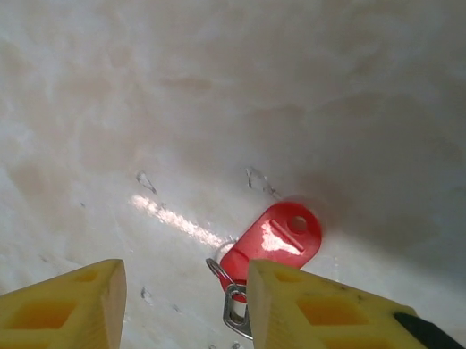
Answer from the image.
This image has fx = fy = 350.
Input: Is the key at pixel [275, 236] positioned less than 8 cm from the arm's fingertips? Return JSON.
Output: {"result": true}
